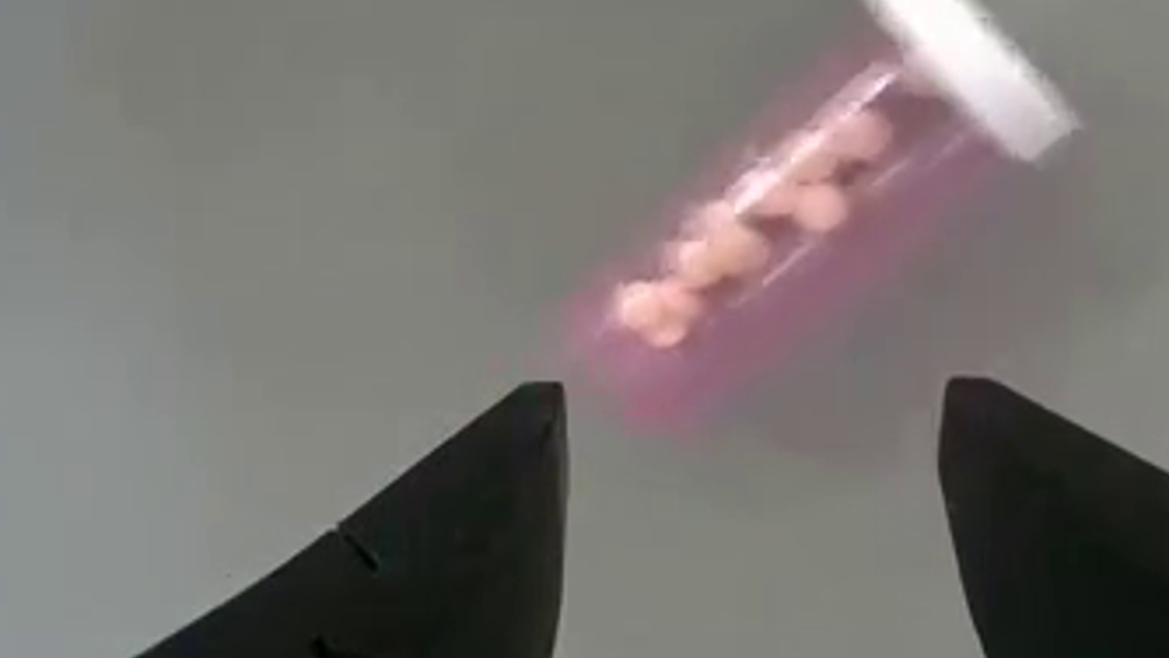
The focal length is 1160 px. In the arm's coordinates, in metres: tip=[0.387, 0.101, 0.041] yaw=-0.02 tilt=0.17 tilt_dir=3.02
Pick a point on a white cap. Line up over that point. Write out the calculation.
White cap: at (946, 33)
Where the gripper would land: (814, 256)
Gap right in the picture: about 0.015 m
Gap up in the picture: about 0.031 m
Picture right, in the arm's axes = (cos(yaw), sin(yaw)) = (cos(-0.02), sin(-0.02)) = (1.000, -0.020)
Picture up, in the arm's axes = (-sin(yaw), cos(yaw)) = (0.020, 1.000)
Move = gap right * picture right + gap up * picture up = 0.015 * (1.000, -0.020) + 0.031 * (0.020, 1.000) = (0.016, 0.031) m
New position = tip + move = (0.387, 0.101) + (0.016, 0.031) = (0.403, 0.132) m
Distance to move = sqrt(0.016^2 + 0.031^2) = 0.035 m
Lined up before moving (within 0.02 m)? 0.035 >= 0.02, so no
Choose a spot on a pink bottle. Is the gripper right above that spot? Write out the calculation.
Pink bottle: at (925, 110)
Where the gripper would land: (814, 256)
Gap right in the picture: about 0.013 m
Gap up in the picture: about 0.021 m
Picture right, in the arm's axes = (cos(yaw), sin(yaw)) = (cos(-0.02), sin(-0.02)) = (1.000, -0.020)
Picture up, in the arm's axes = (-sin(yaw), cos(yaw)) = (0.020, 1.000)
Move = gap right * picture right + gap up * picture up = 0.013 * (1.000, -0.020) + 0.021 * (0.020, 1.000) = (0.013, 0.021) m
New position = tip + move = (0.387, 0.101) + (0.013, 0.021) = (0.400, 0.122) m
Distance to move = sqrt(0.013^2 + 0.021^2) = 0.025 m
Lined up (within 0.02 m)? 0.025 >= 0.02, so no
